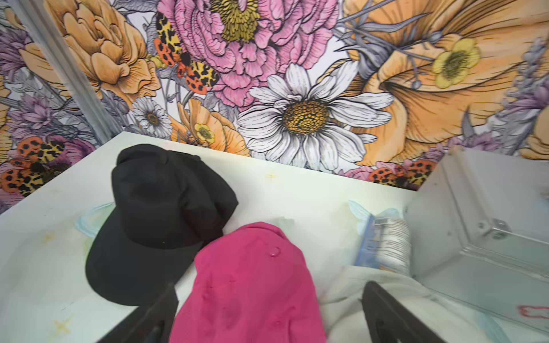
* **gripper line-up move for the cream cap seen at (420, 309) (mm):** 149 to the right; 103 down
